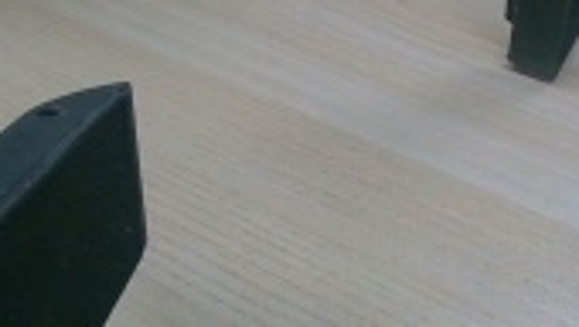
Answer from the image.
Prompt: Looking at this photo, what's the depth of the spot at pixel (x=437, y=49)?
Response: 16.4 centimeters

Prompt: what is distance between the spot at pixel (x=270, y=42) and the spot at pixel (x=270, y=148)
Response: 3.3 centimeters

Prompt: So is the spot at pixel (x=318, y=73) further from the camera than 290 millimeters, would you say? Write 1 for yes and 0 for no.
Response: 0

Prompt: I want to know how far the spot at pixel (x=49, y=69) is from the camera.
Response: 16.9 centimeters

